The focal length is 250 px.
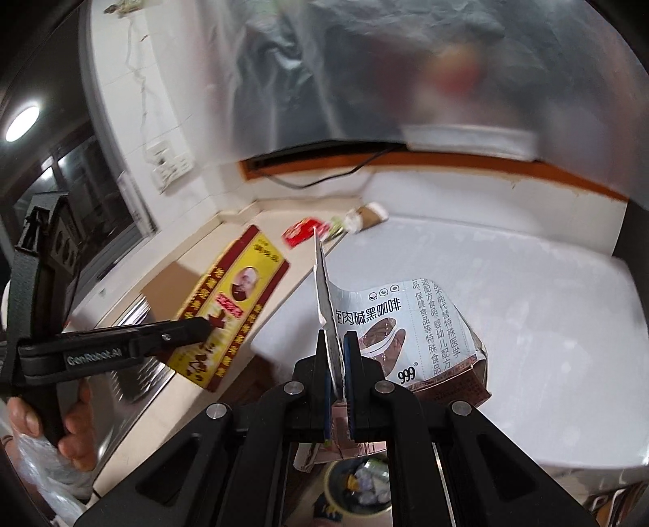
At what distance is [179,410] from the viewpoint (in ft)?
0.960

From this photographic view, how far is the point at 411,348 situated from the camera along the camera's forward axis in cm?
13.5

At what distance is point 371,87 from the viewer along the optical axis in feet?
1.123

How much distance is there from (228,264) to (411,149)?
0.397 metres

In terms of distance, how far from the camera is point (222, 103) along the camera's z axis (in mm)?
485

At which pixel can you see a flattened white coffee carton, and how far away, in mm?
[410, 324], 144 mm

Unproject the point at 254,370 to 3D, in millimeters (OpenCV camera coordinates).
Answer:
(-133, 154, 399)

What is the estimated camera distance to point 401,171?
0.463 metres

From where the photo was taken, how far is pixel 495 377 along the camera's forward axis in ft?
0.744

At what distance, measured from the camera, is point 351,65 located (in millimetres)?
325

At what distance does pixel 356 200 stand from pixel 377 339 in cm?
48.5

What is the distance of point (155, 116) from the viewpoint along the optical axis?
1.804 feet

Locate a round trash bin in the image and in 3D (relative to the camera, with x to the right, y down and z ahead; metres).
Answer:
(359,487), at (0.091, 0.702, 0.638)

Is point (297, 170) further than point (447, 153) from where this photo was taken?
Yes

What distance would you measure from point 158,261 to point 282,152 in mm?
545

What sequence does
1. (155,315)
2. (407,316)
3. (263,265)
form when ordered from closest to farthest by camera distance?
(407,316) → (263,265) → (155,315)

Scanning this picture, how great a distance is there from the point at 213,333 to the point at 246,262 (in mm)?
70

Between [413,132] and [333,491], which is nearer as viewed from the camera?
[413,132]

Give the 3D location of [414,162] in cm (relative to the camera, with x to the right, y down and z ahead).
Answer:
(15.8, -22.8, 43.0)
